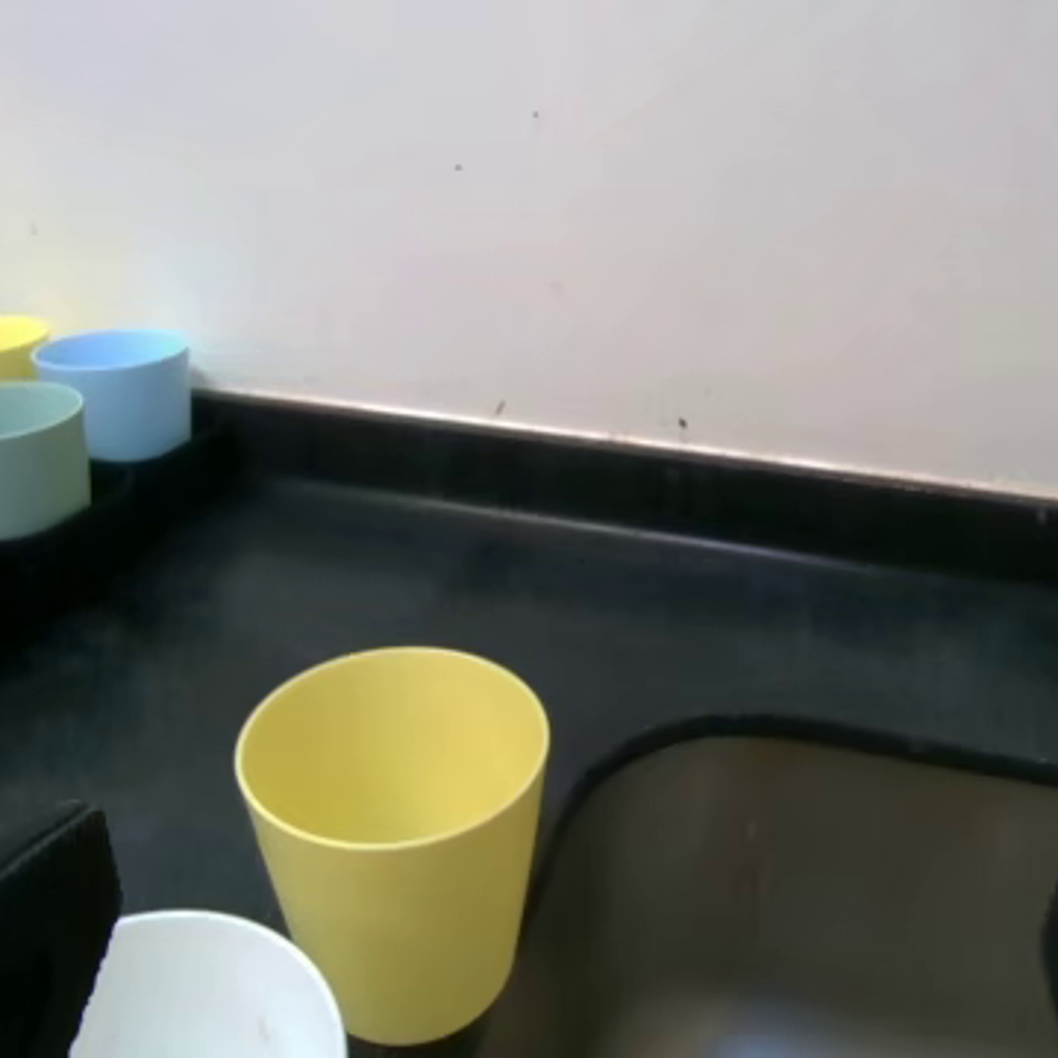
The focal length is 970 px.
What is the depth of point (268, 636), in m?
0.424
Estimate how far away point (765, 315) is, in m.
0.466
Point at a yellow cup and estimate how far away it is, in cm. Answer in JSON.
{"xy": [392, 747], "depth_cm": 27.2}
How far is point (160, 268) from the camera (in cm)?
53.9
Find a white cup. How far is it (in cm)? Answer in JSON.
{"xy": [210, 985], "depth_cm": 23.3}
